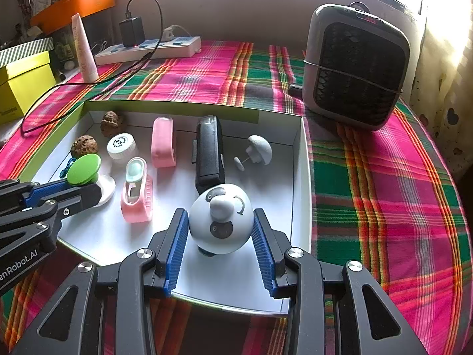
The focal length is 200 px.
The white round toy @ (221, 215) has a width of 1.5 in.
The small white mushroom @ (260, 151) and the white round toy @ (221, 215) sit about 2.6 in from each other.
From the lens, the grey fan heater @ (355, 61) is about 5.8 in away.
